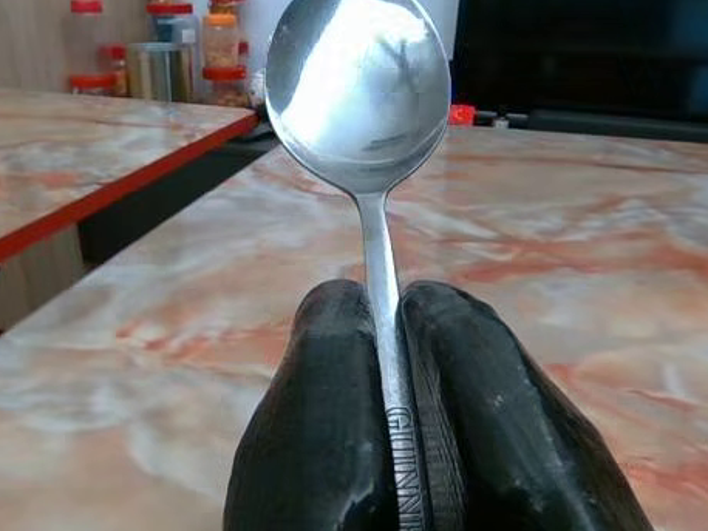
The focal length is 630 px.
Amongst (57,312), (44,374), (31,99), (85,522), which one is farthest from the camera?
(31,99)

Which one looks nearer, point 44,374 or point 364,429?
point 364,429

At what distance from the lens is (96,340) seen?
339 millimetres

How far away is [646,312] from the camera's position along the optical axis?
0.383 m

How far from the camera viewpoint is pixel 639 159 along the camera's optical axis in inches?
29.56

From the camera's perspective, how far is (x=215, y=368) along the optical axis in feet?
1.044

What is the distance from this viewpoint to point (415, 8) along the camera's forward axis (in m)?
0.137

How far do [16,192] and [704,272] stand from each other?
1.847 feet

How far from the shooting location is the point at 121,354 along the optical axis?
12.88 inches

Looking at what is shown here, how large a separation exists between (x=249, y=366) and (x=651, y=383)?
200mm

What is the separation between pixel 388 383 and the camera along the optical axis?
87mm

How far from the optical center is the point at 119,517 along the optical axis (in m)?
0.230

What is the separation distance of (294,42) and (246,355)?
221mm

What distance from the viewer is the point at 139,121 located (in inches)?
33.33

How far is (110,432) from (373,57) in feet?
0.698

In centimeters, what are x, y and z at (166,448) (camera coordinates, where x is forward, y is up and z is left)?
(26.5, -7.8, 8.0)

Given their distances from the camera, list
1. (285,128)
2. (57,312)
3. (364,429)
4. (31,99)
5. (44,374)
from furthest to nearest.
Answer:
1. (31,99)
2. (57,312)
3. (44,374)
4. (285,128)
5. (364,429)

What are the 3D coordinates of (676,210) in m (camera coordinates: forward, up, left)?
(0.551, 0.047, -0.275)

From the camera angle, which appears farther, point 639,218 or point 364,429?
point 639,218

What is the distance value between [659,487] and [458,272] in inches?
7.75

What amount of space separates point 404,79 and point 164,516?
0.606ft

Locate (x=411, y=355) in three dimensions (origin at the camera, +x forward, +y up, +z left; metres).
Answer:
(0.086, -0.012, -0.008)

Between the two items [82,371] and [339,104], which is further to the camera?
[82,371]
